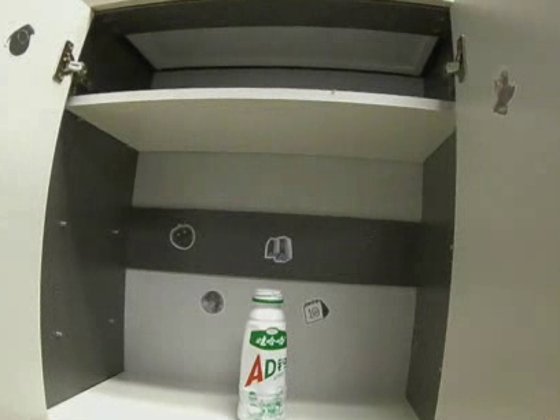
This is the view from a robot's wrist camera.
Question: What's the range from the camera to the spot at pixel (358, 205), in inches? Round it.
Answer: 28

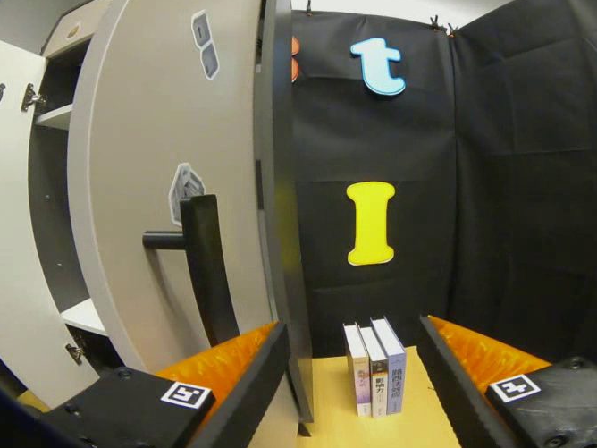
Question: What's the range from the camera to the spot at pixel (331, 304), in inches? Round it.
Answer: 39

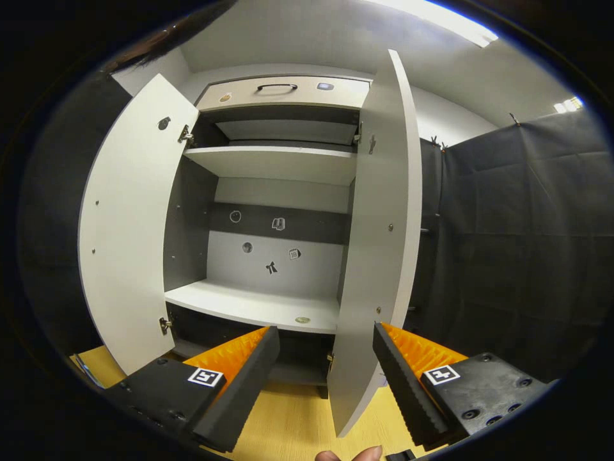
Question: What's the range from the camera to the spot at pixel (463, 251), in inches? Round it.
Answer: 32

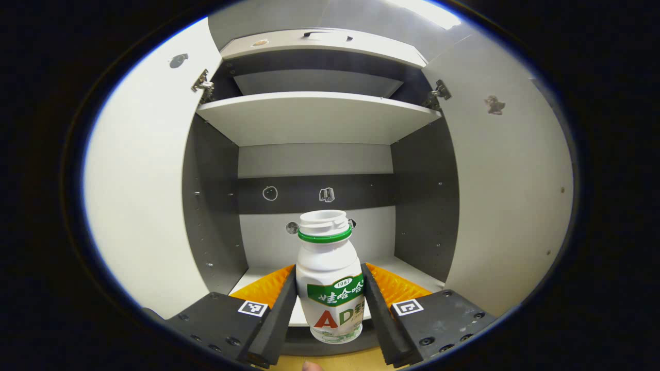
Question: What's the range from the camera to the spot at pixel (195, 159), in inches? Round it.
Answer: 8

